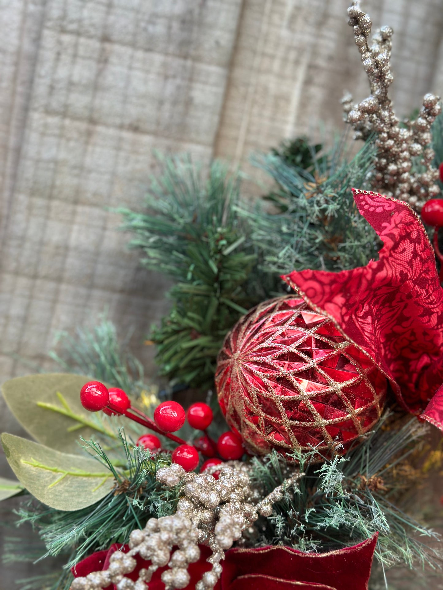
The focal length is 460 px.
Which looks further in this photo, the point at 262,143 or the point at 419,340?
the point at 262,143

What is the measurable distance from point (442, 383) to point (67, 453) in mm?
355

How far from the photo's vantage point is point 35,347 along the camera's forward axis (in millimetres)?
592

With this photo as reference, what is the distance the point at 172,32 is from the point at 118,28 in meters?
0.06

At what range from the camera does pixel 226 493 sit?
13.0 inches

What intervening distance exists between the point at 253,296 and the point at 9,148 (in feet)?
1.18

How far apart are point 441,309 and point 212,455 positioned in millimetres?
243

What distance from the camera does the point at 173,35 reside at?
55 centimetres

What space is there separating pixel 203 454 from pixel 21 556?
216 millimetres

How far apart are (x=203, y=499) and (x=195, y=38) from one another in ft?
1.69

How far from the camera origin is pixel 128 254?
592 millimetres

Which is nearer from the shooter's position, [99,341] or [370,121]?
[370,121]

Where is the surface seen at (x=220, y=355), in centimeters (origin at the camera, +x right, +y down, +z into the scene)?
(0, 5, 39)

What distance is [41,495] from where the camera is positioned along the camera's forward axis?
1.20 feet

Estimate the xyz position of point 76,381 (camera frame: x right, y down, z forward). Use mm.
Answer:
(-148, 89, 469)

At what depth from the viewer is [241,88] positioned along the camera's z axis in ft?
1.94

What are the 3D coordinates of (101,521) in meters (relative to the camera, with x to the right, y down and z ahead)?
(-0.10, 0.19, 0.38)

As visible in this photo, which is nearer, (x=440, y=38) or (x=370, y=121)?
(x=370, y=121)

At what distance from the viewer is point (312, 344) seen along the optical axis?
1.11ft

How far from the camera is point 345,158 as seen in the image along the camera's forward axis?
46cm

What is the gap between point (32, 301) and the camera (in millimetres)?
589
